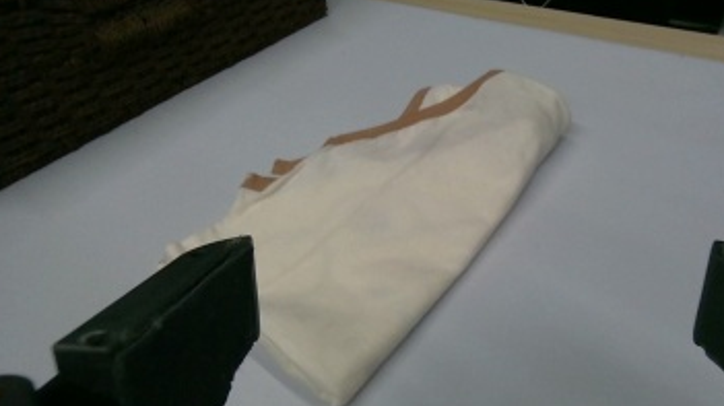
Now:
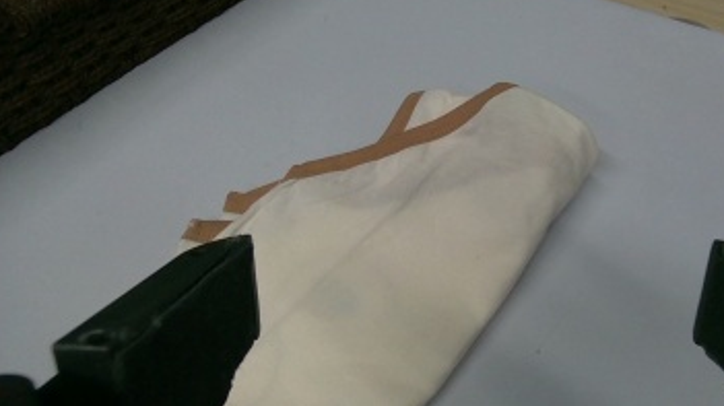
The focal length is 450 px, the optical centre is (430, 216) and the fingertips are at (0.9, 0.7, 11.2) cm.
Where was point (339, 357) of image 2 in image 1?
[377, 256]
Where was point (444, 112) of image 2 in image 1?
[449, 96]
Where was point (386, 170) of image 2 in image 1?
[406, 135]
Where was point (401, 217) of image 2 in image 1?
[421, 163]
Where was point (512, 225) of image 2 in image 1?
[509, 159]
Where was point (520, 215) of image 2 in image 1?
[515, 152]
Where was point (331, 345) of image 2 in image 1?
[370, 249]
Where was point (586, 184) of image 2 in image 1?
[562, 142]
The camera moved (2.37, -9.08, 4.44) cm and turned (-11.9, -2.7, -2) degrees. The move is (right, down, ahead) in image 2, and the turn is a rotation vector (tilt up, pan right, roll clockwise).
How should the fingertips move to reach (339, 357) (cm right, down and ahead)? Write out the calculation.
Same point in image 1: (377, 256)
Lens distortion: small
With the camera's turn undone = (377, 256) rotated by (11.9, 2.7, 2) degrees = (399, 161)
Parallax in y = 161 - 357 = -196 px
Pixels from centre = 161 - 216 = -55 px
Depth = (focal length · move down - pixels from centre · move ahead) / parallax = (450 · (-9.08) - (-55) · 4.44) / (-196) = (-4086 - (-244.2)) / (-196) = -3841.8 / (-196) = 19.6 cm
Right of the camera = (x - centre x) · depth / focal length = (339 - 430) · 19.6 / 450 = -4.0 cm
Down from the camera = (y - centre y) · depth / focal length = (357 - 216) · 19.6 / 450 = 6.1 cm
From the fingertips = (right, down, depth) - fingertips = (-4.0, 6.1, 19.6) - (0.9, 0.7, 11.2) = (-4.9, 5.4, 8.4) cm
Between the fingers? no
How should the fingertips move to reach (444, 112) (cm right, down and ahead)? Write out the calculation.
Same point in image 1: (449, 96)
Lens distortion: small
With the camera's turn undone = (449, 96) rotated by (11.9, 2.7, 2) degrees = (479, -11)
Parallax in y = -11 - 112 = -123 px
Pixels from centre = -11 - 216 = -227 px
Depth = (focal length · move down - pixels from centre · move ahead) / parallax = (450 · (-9.08) - (-227) · 4.44) / (-123) = (-4086 - (-1007.88)) / (-123) = -3078.12 / (-123) = 25.0 cm
Right of the camera = (x - centre x) · depth / focal length = (444 - 430) · 25.0 / 450 = 0.8 cm
Down from the camera = (y - centre y) · depth / focal length = (112 - 216) · 25.0 / 450 = -5.8 cm
From the fingertips = (right, down, depth) - fingertips = (0.8, -5.8, 25.0) - (0.9, 0.7, 11.2) = (-0.1, -6.5, 13.8) cm
Between the fingers? no
